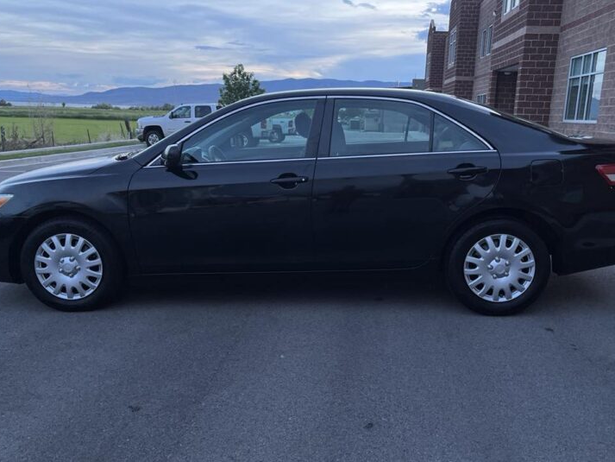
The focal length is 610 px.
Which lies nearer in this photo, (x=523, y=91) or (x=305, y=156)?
(x=305, y=156)

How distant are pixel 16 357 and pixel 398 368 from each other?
2473 millimetres

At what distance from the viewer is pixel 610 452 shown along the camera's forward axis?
2.78 metres

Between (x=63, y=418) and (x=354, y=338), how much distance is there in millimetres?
1913

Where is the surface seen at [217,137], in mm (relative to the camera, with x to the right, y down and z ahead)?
(-699, -727, 4751)

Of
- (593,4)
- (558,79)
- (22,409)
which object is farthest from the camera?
(558,79)

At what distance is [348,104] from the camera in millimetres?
4696

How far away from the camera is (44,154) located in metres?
21.1

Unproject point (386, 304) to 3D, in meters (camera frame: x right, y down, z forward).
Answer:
(0.65, 0.60, 4.95)

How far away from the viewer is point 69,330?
449 cm

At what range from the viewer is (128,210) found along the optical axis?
4.65 meters

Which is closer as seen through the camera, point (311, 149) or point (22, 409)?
point (22, 409)

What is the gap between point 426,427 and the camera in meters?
3.03

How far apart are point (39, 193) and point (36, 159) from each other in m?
16.6

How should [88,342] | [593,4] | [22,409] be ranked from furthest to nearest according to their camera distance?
1. [593,4]
2. [88,342]
3. [22,409]

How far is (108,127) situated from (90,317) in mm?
44888

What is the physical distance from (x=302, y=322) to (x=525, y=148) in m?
2.12

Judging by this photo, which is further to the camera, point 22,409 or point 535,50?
point 535,50

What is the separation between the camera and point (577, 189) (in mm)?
4495

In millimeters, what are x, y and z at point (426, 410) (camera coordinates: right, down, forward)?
(632, 953, 3203)

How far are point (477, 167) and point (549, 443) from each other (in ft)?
7.16

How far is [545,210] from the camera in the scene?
4.49 meters

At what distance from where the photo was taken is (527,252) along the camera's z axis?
4493mm
